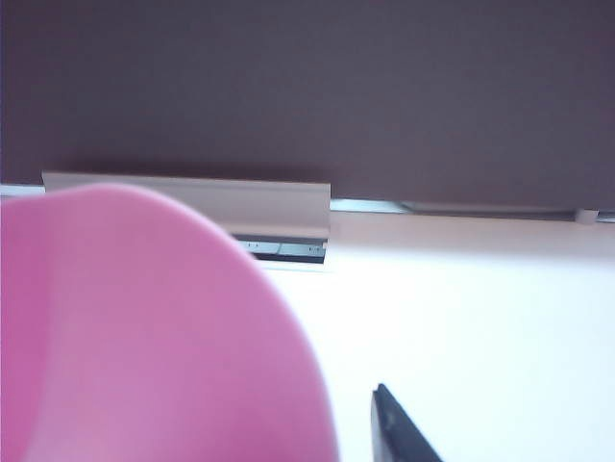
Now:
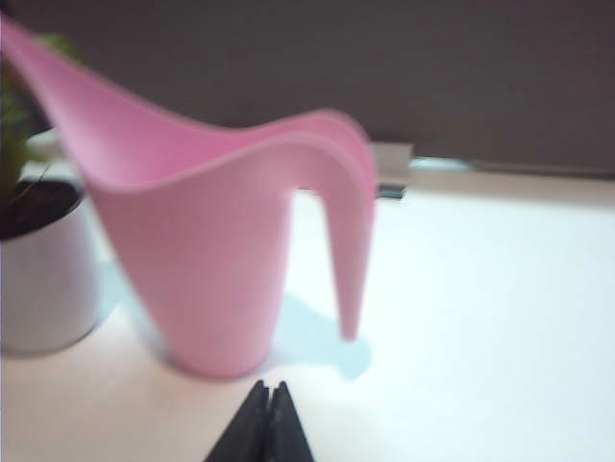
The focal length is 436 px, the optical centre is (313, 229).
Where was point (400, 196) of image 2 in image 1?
[320, 255]
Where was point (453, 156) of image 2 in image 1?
[381, 196]
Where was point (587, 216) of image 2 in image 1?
[560, 271]
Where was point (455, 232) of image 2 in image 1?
[404, 311]
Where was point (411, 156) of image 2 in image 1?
[329, 198]
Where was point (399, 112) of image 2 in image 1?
[310, 141]
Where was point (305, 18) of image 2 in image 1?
[171, 11]
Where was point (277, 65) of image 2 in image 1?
[136, 77]
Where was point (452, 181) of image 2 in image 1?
[383, 228]
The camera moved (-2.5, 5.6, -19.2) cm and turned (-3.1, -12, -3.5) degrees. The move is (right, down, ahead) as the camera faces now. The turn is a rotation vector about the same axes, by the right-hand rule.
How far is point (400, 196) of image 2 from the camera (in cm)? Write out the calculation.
Same point in image 1: (320, 255)
Lens distortion: small
Without the rotation = (320, 255) rotated by (3.1, 12, 3.5) degrees = (412, 235)
Disparity in y = 235 − 196 = 39 px
Pixels from centre = 235 − 229 = 6 px
Depth = (focal length × move down − pixels from centre × move ahead) ÷ disparity = (436 × 5.6 − 6 × (-19.2)) ÷ 39 = (2441.6 − (-115.2)) ÷ 39 = 2556.8 ÷ 39 = 65.6 cm
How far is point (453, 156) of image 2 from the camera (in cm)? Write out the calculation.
Same point in image 1: (381, 196)
Lens distortion: small
Without the rotation = (381, 196) rotated by (3.1, 12, 3.5) degrees = (483, 177)
Disparity in x = 483 − 453 = 30 px
Pixels from centre = 483 − 313 = 170 px
Depth = (focal length × move right − pixels from centre × move ahead) ÷ disparity = (436 × (-2.5) − 170 × (-19.2)) ÷ 30 = (-1090 − (-3264)) ÷ 30 = 2174 ÷ 30 = 72.5 cm
